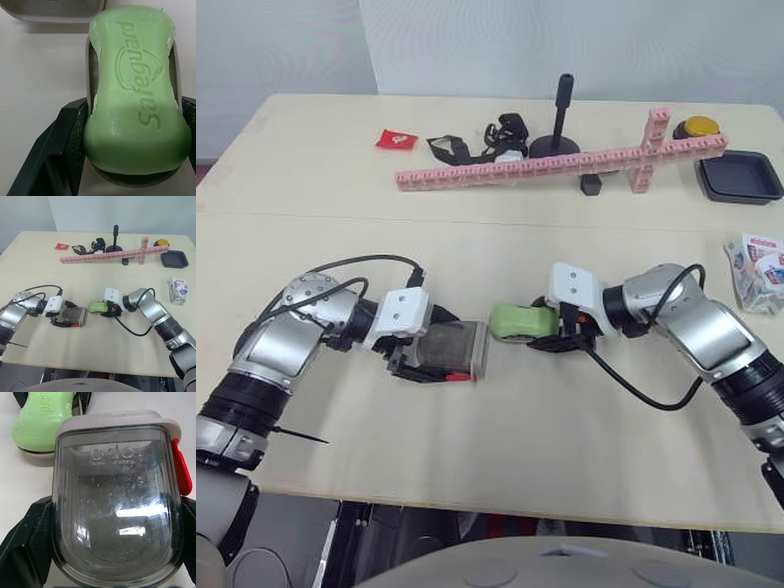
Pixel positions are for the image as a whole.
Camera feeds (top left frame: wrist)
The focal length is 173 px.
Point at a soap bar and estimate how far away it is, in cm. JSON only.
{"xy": [134, 94], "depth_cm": 7.5}
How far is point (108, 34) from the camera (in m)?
0.09
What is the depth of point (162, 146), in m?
0.07
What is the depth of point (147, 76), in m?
0.08
